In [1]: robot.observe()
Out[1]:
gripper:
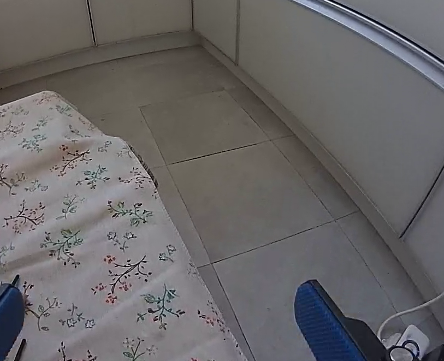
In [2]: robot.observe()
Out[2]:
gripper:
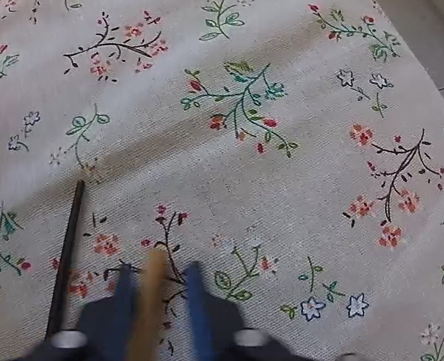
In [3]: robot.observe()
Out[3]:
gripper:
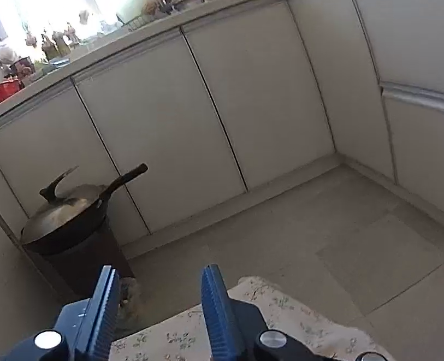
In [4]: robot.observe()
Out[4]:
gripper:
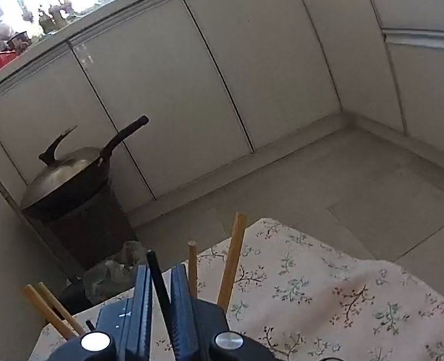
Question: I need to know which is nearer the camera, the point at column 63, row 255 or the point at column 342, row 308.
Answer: point at column 342, row 308

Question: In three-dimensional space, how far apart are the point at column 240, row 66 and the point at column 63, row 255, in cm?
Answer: 86

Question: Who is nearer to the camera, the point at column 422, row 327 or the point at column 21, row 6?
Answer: point at column 422, row 327

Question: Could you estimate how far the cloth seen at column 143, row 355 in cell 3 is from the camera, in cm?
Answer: 48

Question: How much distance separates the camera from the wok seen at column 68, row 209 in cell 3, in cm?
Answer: 90

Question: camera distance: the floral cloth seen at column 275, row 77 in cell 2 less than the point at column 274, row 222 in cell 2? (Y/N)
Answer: N.

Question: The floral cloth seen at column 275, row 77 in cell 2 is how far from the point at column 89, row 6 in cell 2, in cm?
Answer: 12

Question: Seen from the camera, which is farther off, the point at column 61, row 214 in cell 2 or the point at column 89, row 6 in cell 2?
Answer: point at column 89, row 6 in cell 2

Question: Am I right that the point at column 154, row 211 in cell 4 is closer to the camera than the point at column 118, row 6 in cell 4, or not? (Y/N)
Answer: N.

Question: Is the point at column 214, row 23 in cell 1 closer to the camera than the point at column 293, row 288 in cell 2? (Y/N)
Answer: N.

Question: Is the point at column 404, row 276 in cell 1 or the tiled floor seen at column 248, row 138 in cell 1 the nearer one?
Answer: point at column 404, row 276 in cell 1

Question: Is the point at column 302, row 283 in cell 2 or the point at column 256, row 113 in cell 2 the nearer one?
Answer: point at column 302, row 283 in cell 2

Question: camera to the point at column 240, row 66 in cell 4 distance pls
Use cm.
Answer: 113

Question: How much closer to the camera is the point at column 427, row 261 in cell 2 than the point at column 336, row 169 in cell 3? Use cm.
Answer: 125

